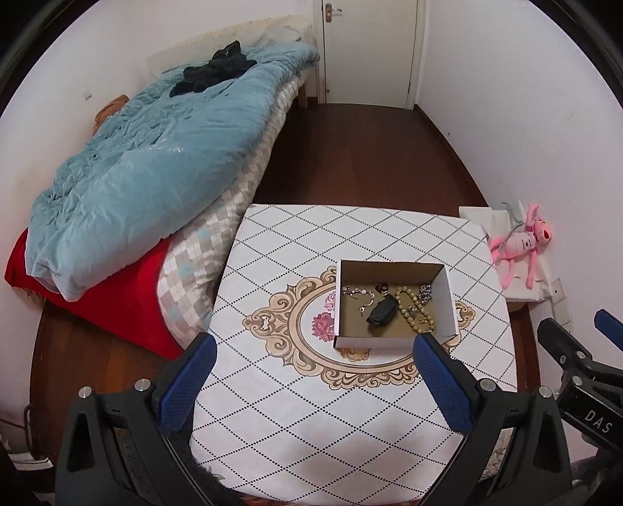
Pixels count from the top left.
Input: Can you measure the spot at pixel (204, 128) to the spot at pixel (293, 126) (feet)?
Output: The spot at pixel (204, 128) and the spot at pixel (293, 126) are 4.5 feet apart.
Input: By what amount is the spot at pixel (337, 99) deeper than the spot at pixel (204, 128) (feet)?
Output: The front-to-back separation from the spot at pixel (204, 128) back to the spot at pixel (337, 99) is 4.6 feet.
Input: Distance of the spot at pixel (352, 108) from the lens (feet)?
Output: The distance between the lens and the spot at pixel (352, 108) is 6.0 feet.
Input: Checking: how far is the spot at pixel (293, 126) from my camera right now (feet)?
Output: The camera sees the spot at pixel (293, 126) at a depth of 5.4 feet.
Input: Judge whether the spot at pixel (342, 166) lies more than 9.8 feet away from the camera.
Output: Nope
